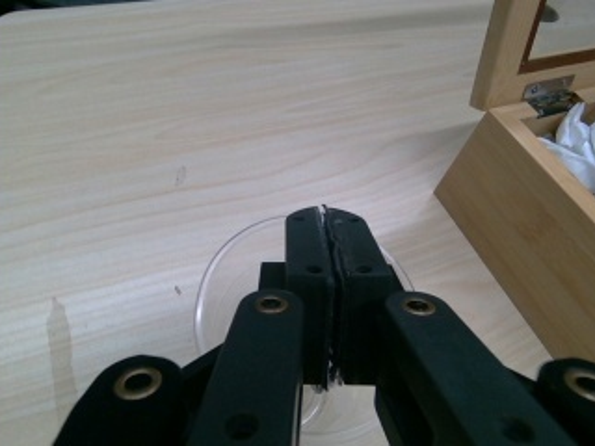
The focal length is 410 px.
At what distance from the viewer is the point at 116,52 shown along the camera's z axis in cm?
33.0

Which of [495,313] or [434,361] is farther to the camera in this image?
[495,313]

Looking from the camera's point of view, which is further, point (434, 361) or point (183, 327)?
point (183, 327)

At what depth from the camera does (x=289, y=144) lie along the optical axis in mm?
294

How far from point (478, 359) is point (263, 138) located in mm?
254

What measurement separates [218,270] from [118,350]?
0.214 ft

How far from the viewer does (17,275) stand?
0.212 metres

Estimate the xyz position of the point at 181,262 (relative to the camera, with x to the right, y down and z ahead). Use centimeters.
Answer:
(-6.6, 2.3, 22.9)

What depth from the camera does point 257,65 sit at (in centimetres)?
34.3

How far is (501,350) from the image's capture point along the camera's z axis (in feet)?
0.739

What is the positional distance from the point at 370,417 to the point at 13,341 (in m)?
0.179

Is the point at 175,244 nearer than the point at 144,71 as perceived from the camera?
Yes

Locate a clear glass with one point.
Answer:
(214, 279)

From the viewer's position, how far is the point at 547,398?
0.189ft

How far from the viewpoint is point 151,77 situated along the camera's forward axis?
31.7 cm

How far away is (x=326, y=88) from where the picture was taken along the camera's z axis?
1.106 feet

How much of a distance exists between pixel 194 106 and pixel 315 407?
226mm

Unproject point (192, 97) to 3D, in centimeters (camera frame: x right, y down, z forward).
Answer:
(-8.2, -9.7, 31.0)
